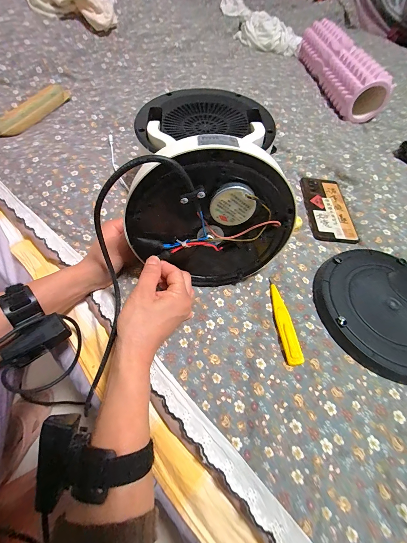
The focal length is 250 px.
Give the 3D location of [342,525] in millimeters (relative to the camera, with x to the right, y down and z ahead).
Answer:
(129, 235, 246)

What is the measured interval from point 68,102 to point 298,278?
2.102 feet

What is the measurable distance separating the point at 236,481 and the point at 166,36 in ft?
3.418

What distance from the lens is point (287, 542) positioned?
0.247m

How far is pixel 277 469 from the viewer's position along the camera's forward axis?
0.266 meters

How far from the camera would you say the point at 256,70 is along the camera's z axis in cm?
78.6

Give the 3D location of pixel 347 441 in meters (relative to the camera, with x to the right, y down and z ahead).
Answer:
(0.150, 0.178, 0.273)

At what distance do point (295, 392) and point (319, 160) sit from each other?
477 millimetres

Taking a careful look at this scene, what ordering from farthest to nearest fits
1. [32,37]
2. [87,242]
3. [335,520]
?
[32,37] → [87,242] → [335,520]

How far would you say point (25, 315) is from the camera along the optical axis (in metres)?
0.314

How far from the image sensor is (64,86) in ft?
1.955

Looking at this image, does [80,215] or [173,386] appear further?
[80,215]

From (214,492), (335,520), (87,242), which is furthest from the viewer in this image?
(87,242)

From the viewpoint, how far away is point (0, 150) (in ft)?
1.553

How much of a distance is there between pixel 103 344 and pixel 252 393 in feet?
0.701

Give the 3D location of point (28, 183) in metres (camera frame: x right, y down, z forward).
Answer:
(-0.313, -0.157, 0.437)

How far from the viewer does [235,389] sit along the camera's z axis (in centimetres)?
30.4

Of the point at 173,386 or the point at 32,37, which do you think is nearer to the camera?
the point at 173,386

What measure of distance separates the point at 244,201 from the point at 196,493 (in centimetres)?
32.6

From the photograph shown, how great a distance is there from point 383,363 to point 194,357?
0.223 m

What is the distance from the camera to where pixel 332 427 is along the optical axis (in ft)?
0.913

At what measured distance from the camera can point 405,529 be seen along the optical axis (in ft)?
0.805
